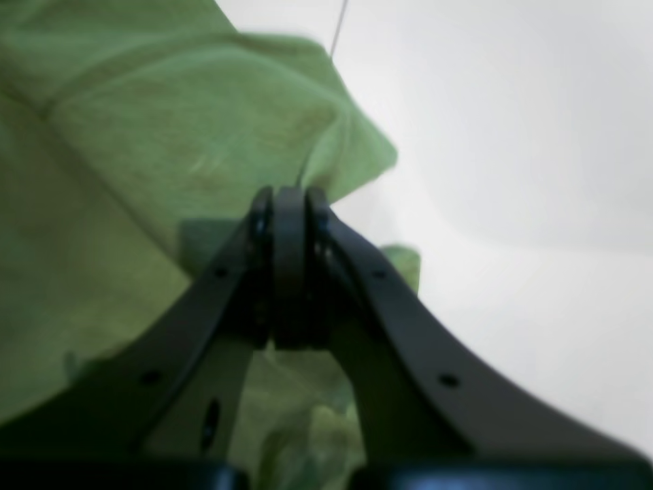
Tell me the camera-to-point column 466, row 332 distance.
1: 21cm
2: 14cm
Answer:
1
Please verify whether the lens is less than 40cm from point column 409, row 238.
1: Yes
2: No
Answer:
1
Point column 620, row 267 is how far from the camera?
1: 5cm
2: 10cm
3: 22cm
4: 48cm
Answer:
3
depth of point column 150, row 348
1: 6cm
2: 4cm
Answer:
1
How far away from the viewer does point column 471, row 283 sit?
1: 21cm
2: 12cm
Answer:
1
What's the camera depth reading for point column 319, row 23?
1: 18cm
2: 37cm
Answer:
1
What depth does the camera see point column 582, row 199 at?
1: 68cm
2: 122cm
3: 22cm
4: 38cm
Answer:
3
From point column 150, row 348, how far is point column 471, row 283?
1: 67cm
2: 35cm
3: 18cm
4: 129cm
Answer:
3
